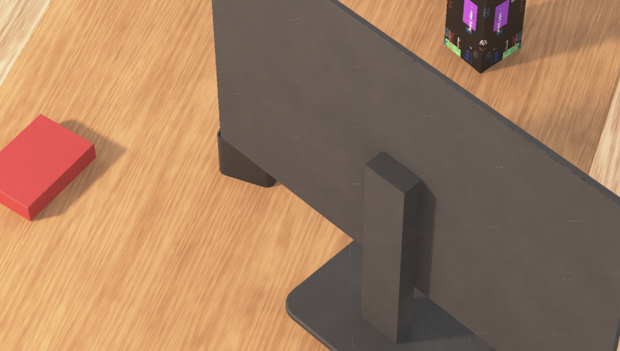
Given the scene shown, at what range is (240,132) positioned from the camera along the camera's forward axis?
214.0 cm

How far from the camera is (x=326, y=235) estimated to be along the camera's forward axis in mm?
2208

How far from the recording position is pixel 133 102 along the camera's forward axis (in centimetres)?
234.3

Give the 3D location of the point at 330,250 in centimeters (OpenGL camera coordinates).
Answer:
(2.5, -8.8, -219.4)

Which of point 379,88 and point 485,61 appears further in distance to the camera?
point 485,61

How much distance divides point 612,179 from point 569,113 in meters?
0.930

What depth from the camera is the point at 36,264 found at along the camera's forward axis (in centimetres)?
218.4

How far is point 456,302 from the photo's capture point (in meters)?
1.996

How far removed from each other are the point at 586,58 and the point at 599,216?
0.714 metres

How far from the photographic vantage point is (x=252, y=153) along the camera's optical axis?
214.8 cm

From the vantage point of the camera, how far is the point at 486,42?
2.331 m

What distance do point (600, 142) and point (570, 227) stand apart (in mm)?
1563

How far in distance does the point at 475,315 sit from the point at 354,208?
0.591ft

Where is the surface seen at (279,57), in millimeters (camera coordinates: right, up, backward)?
(-32, 125, -1973)

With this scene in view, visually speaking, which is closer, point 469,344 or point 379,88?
point 379,88

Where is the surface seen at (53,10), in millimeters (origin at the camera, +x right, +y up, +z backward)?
(-337, 217, -2447)

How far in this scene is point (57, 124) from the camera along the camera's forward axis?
89.99 inches

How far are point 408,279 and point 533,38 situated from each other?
520mm

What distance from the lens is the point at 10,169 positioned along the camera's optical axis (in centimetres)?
224.1

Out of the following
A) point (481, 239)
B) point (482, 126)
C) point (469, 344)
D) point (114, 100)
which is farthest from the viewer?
point (114, 100)

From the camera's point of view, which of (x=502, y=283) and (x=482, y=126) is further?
(x=502, y=283)

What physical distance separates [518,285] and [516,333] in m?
0.079

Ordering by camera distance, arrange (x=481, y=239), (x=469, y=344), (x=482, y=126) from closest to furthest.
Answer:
(x=482, y=126) → (x=481, y=239) → (x=469, y=344)
